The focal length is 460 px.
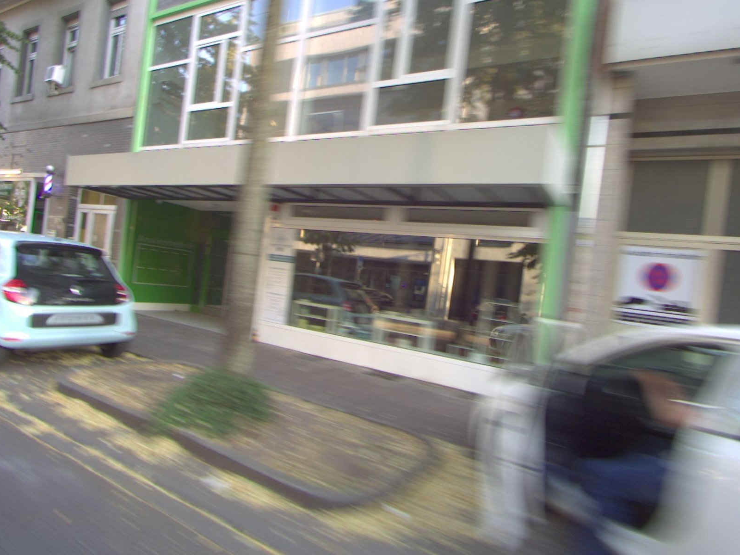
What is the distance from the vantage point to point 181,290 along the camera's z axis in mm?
12028

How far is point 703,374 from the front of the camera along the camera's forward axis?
11.2 feet

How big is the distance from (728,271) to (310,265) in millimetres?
8936

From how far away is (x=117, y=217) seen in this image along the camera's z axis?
11.1 metres

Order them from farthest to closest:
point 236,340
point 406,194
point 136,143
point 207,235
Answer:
1. point 207,235
2. point 136,143
3. point 406,194
4. point 236,340

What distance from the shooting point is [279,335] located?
27.3 ft

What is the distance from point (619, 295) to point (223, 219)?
34.0 feet

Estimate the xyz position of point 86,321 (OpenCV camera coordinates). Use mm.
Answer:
(-3494, 528, 5611)

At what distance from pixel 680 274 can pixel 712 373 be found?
11.2ft

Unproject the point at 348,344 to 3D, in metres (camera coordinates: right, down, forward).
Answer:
(-0.36, 1.08, 7.56)

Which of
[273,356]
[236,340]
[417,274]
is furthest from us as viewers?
[417,274]

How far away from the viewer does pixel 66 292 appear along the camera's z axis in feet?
17.9

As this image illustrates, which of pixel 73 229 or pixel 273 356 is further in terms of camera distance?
pixel 73 229

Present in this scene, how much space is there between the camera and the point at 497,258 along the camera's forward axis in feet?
38.2

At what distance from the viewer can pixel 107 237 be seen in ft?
38.6

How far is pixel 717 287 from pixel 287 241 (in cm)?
658

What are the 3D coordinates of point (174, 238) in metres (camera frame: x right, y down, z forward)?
(-5.00, -0.96, 11.71)

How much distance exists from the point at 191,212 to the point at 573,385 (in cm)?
1115

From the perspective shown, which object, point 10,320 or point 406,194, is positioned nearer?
point 10,320

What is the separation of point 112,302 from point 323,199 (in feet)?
11.5

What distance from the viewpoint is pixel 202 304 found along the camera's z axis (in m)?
12.1

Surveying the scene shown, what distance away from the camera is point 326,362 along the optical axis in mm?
7530

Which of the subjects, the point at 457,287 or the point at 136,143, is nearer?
the point at 136,143
